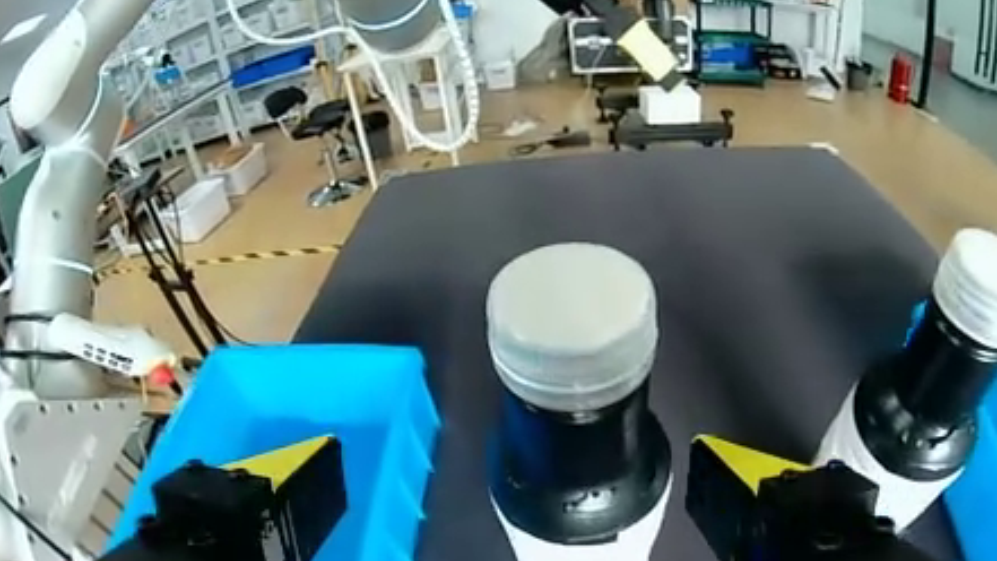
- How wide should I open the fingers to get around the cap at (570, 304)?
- Approx. 3.7 centimeters
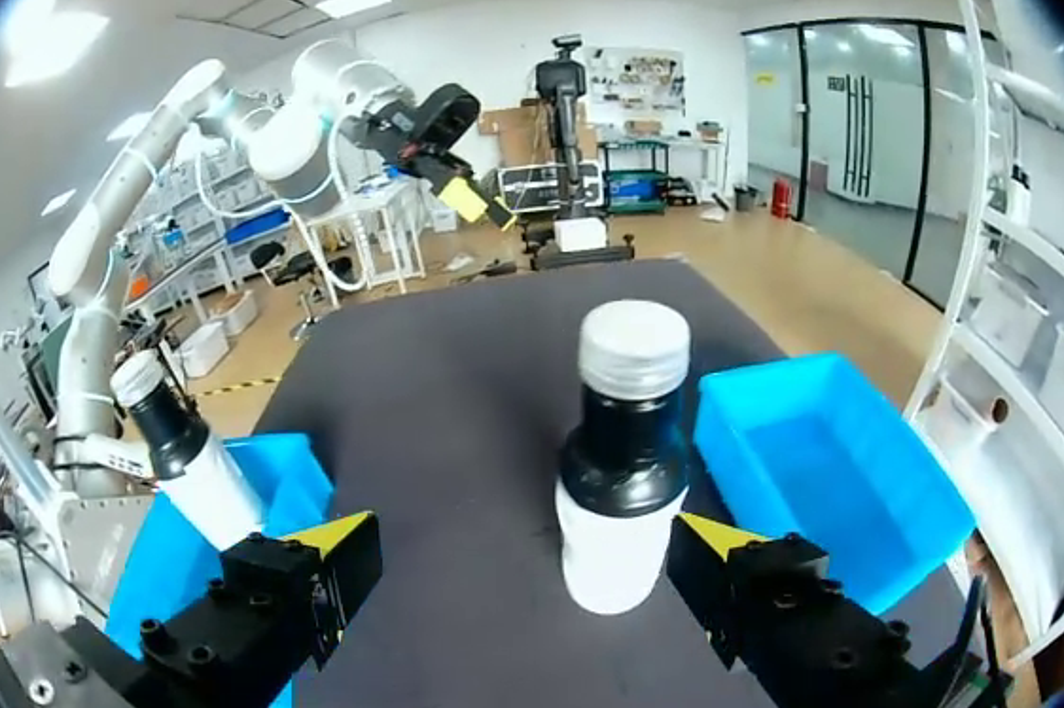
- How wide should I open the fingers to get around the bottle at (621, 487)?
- Approx. 5.5 centimeters
